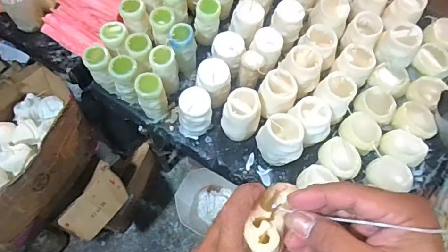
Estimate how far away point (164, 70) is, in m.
0.721
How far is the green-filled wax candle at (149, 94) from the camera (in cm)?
73.2
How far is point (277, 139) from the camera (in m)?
0.655
